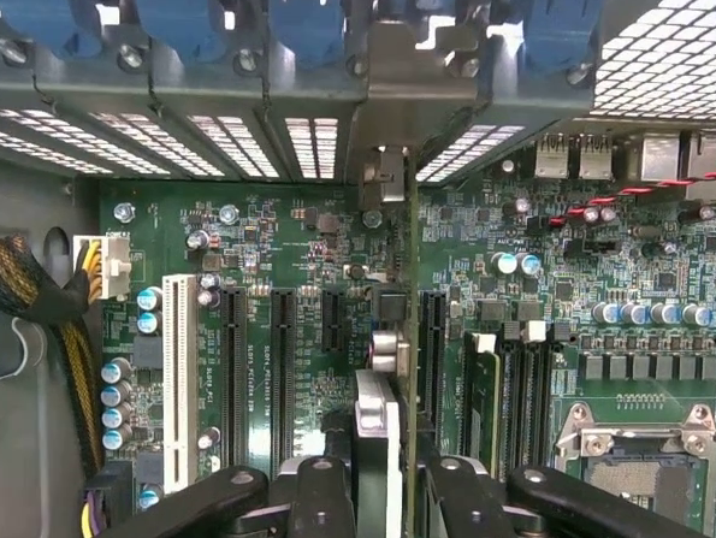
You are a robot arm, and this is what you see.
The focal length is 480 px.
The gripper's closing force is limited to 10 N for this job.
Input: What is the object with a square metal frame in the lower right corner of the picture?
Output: It is a processor socket.
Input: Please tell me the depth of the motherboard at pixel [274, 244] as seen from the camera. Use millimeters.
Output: Close to 195 millimeters.
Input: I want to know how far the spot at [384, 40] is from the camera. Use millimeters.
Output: Its depth is about 86 millimeters.
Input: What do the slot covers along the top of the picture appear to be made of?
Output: Metal
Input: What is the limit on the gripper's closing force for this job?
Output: 10 N
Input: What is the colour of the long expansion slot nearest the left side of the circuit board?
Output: White
